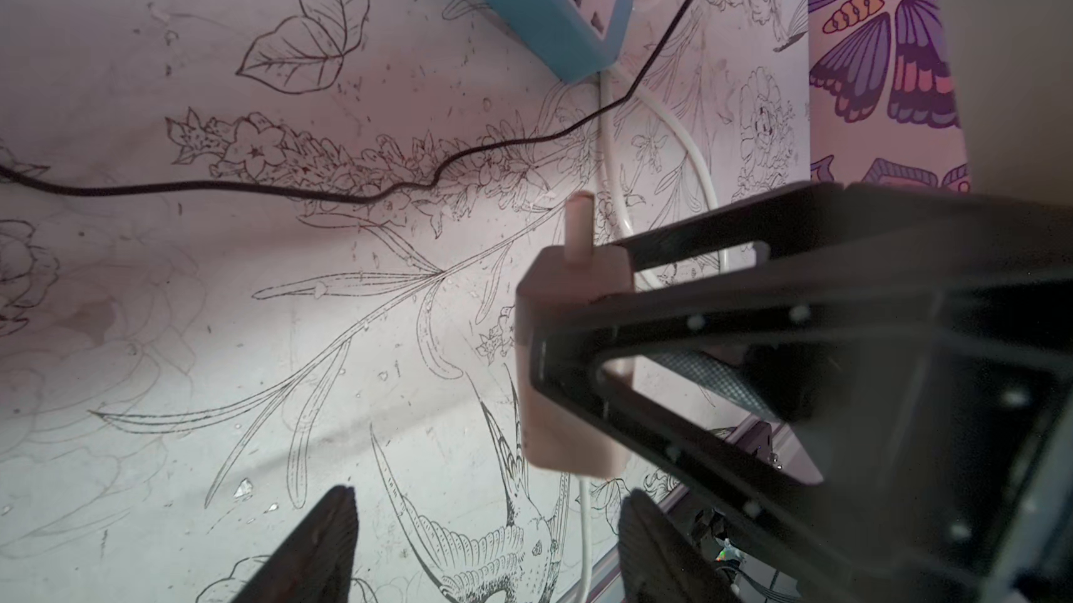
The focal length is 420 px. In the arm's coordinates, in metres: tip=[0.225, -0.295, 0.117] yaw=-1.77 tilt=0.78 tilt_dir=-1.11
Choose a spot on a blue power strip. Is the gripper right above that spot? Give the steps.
Blue power strip: pixel (567, 6)
Spot straight below the gripper: (335, 398)
Offset right in the picture ≈ 0.103 m
Offset up in the picture ≈ 0.172 m
Picture right, in the arm's axes = (cos(yaw), sin(yaw)) = (cos(-1.77), sin(-1.77)) = (-0.198, -0.980)
Picture up, in the arm's axes = (-sin(yaw), cos(yaw)) = (0.980, -0.198)
Move = offset right × picture right + offset up × picture up = 0.103 × (-0.198, -0.980) + 0.172 × (0.980, -0.198) = (0.148, -0.135) m
Goal = tip + move = (0.225, -0.295) + (0.148, -0.135) = (0.373, -0.430) m
Distance to move = √(0.148² + (-0.135)²) = 0.200 m
Lined up (within 0.02 m)? 0.200 ≥ 0.02, so no
